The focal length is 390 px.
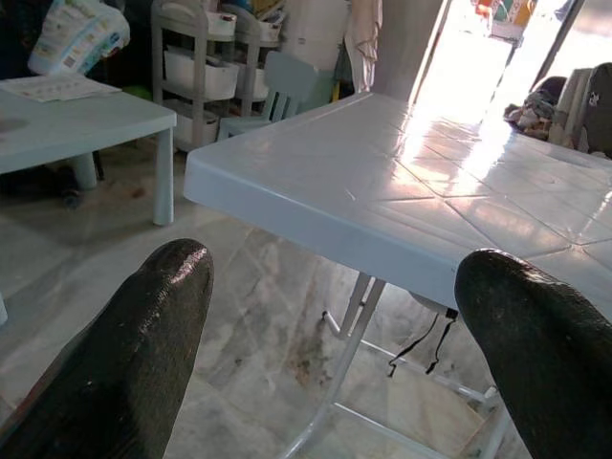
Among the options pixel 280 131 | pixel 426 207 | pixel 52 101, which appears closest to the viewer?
pixel 426 207

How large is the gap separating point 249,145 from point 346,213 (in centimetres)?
15.7

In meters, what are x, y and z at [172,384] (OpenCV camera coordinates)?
(-0.026, 0.029, 0.073)

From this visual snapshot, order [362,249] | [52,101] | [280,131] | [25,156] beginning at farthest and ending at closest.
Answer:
[52,101] > [25,156] > [280,131] > [362,249]

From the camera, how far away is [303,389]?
1022 millimetres

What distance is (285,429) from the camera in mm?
924

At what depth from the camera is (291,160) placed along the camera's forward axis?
1.363 ft

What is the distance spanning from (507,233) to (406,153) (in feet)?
0.721

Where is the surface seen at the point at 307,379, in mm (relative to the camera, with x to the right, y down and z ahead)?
(-5, 402, 1050)

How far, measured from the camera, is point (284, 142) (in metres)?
0.461

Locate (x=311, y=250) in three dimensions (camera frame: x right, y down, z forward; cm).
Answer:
(0.2, 1.7, 32.9)

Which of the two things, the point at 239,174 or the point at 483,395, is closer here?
the point at 239,174

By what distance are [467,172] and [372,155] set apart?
0.143 metres

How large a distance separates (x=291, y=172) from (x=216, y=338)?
84.4cm

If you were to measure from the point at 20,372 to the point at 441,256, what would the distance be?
1.037 metres

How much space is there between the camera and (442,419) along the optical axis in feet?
3.382

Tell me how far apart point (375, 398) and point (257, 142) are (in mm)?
852

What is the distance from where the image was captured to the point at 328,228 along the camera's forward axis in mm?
319

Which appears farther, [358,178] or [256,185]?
[358,178]

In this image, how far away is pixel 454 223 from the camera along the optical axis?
36.5cm

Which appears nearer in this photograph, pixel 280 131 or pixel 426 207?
pixel 426 207

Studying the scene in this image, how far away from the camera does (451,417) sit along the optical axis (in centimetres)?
104.0

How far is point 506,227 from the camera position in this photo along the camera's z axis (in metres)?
0.386
